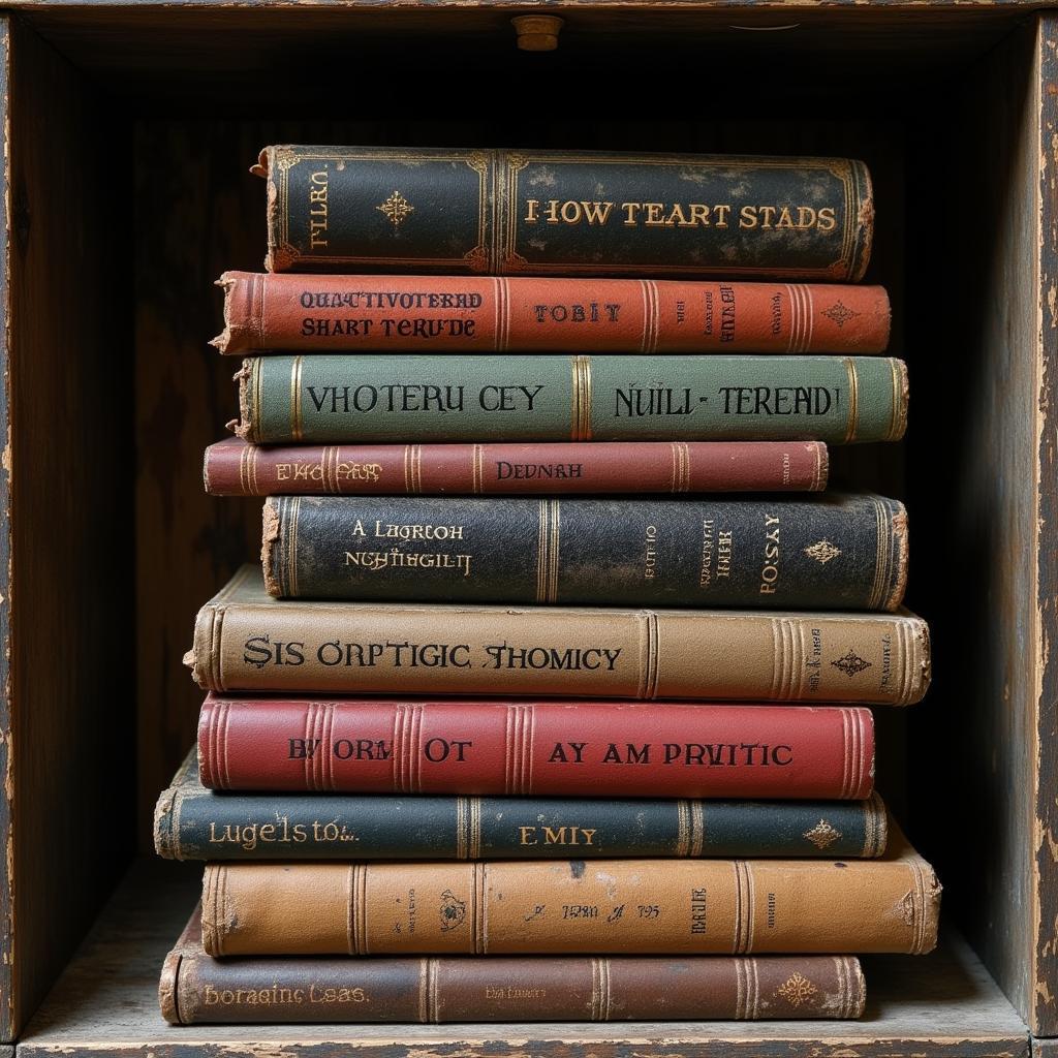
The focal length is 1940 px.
Say whether the green book with gold stripe at <569, 397> is located less than 1 m from the camera that shot this. Write 1 for yes and 0 for no.
Answer: 1
Depth of the red book at <546, 314> from the viewer, in m?
Answer: 0.561 m.
Does the dark teal book at <498, 827> fall at a range of less than 1 m from the camera? Write 1 for yes and 0 for no.
Answer: 1
In this picture, how far from the camera is the dark red book at bottom at <501, 987>, in m?
Answer: 0.551 m.
depth of the old book at <555, 651>
I need it in m.
Answer: 0.554 m.
Roughly how far is the dark red book at bottom at <501, 987> from the green book with gold stripe at <569, 397> in the actual scene, in m?
Answer: 0.170 m.
The stack of books at <549, 598> — depth, in m?
Answer: 0.563 m.
